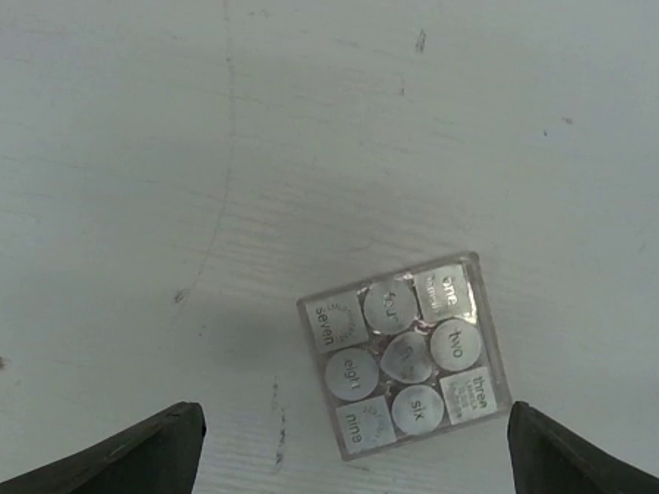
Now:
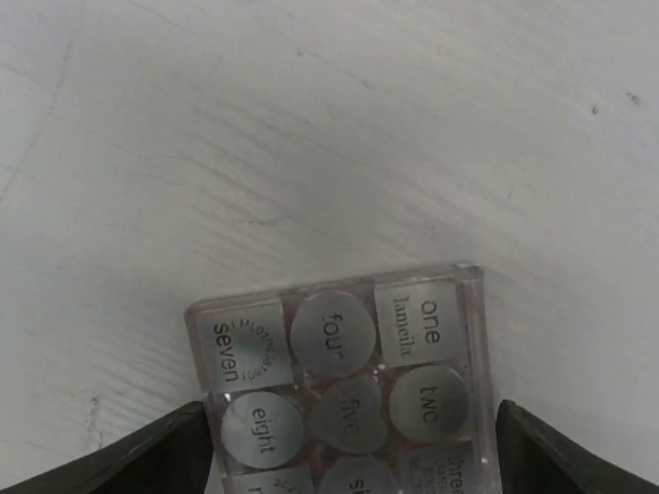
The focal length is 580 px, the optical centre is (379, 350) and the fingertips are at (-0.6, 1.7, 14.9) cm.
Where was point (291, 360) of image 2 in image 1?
[365, 326]
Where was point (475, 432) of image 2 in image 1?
[488, 362]
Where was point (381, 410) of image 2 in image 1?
[426, 352]
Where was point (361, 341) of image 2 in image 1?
[408, 308]
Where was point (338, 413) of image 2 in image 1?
[399, 357]
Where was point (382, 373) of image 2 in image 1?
[424, 327]
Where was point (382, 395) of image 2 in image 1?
[425, 342]
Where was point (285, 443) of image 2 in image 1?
[367, 381]
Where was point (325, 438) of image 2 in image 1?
[392, 375]
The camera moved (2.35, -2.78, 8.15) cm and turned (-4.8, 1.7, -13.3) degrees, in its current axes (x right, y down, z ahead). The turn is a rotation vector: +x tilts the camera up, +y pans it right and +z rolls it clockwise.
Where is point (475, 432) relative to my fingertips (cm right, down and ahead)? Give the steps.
Same point in image 1: (488, 362)
Lens distortion: small
Without the rotation = (488, 362) rotated by (4.8, -1.7, 13.3) degrees = (470, 337)
Disparity in y = 337 − 432 = -95 px
Pixels from centre = 337 − 350 = -13 px
Depth = (focal length × move down − pixels from centre × move ahead) ÷ disparity = (580 × (-2.78) − (-13) × 8.15) ÷ (-95) = (-1612.4 − (-105.95)) ÷ (-95) = -1506.45 ÷ (-95) = 15.9 cm
Right of the camera = (x − centre x) × depth ÷ focal length = (475 − 379) × 15.9 ÷ 580 = 2.6 cm
Down from the camera = (y − centre y) × depth ÷ focal length = (432 − 350) × 15.9 ÷ 580 = 2.2 cm
Offset = (right, down, depth) − fingertips = (2.6, 2.2, 15.9) − (-0.6, 1.7, 14.9) = (3.2, 0.5, 1.0) cm
Between the fingers? maybe
